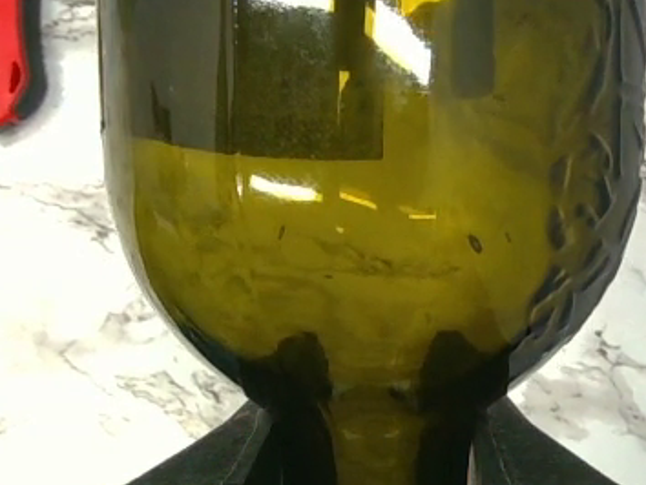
Between the point at (261, 482) and the point at (6, 259), the lens is nearest to the point at (261, 482).
From the lens, the point at (238, 104) is about 9 cm away.
From the viewpoint of this photo, the point at (117, 334) is 39 cm away.
